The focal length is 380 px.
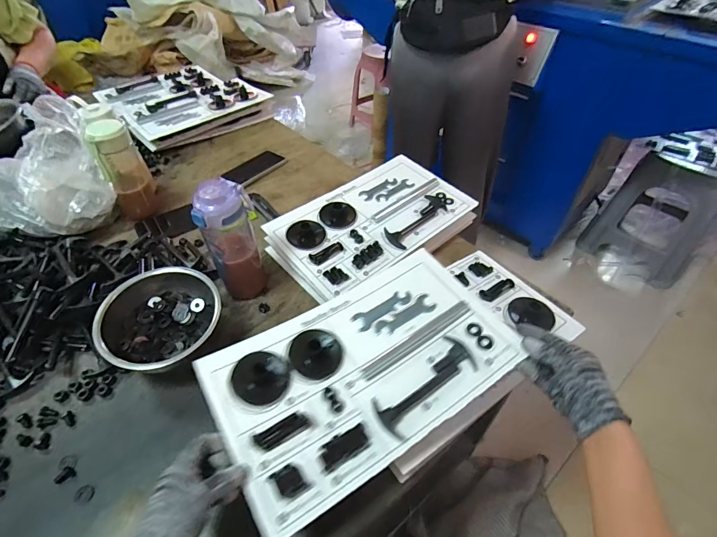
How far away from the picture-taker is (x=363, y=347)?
1.707 feet

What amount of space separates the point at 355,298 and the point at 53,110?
64.4cm

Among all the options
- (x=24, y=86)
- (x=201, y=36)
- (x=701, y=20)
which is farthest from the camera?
(x=201, y=36)

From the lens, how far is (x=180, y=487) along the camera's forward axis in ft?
1.188

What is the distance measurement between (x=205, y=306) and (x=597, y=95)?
1.425 meters

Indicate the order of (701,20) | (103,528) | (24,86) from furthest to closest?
(24,86), (701,20), (103,528)

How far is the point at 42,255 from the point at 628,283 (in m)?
2.030

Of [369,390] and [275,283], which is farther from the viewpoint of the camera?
[275,283]

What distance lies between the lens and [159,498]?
0.356 m

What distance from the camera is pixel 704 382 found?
1.415 m

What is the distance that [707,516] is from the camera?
43.28 inches

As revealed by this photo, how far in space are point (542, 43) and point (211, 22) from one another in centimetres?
206.7

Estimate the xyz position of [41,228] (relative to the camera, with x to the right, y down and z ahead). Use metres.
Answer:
(-0.612, -0.077, 0.741)

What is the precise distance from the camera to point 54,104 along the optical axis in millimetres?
694

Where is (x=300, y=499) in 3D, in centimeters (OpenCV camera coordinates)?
(-6.1, 24.1, 40.2)

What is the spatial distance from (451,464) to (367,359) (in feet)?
2.354

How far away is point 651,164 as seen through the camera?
5.036 feet

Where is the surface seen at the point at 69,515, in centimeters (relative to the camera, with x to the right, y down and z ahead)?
(-34.6, 29.5, 46.0)

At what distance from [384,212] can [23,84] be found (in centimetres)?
128.0

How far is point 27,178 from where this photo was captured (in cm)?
69.2

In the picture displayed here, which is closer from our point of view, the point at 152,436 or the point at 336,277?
the point at 152,436

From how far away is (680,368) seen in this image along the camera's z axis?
4.875ft

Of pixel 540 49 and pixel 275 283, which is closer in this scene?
pixel 275 283
